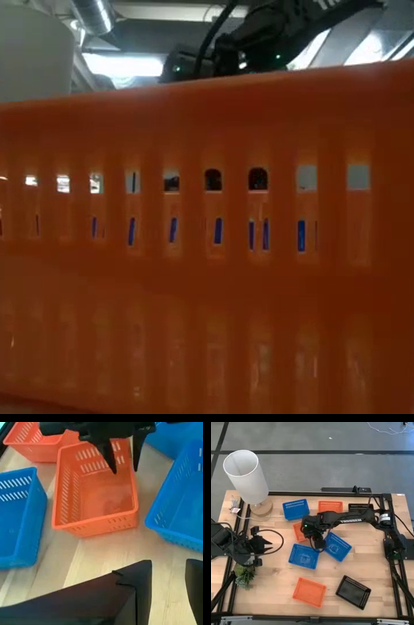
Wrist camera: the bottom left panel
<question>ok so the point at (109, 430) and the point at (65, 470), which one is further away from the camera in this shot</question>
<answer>the point at (65, 470)</answer>
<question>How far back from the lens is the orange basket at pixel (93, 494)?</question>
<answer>16.0in</answer>
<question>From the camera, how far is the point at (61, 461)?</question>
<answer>15.4in</answer>
